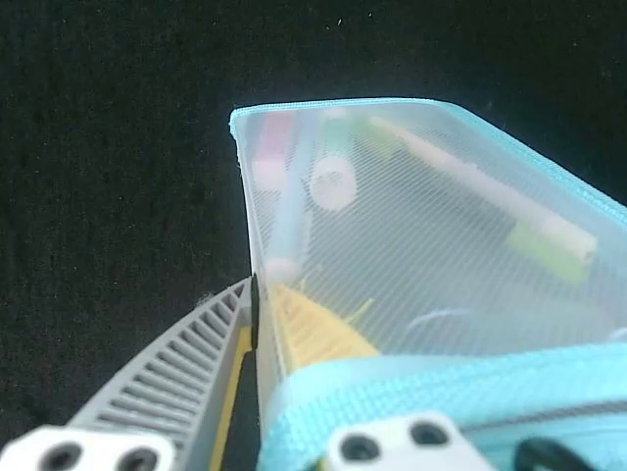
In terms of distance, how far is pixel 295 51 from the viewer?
22.9 centimetres

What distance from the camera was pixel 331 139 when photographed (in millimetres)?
215

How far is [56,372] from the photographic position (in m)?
0.241

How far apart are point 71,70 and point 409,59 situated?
171 mm

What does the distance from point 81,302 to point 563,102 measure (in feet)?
0.918

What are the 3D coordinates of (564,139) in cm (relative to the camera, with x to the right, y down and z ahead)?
(14.3, -4.9, 24.4)

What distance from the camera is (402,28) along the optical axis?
0.231m

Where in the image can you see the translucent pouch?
(421, 255)

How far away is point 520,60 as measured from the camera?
237 mm

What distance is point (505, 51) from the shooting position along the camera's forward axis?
23.6 cm

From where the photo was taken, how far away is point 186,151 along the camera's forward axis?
0.760 feet

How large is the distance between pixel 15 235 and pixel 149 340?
0.088 m

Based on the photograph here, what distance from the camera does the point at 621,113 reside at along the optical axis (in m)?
0.245

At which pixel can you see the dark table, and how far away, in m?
(119,147), 0.229 m

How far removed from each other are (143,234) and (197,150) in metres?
0.052

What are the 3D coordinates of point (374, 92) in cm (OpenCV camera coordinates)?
(3.8, -7.1, 23.3)
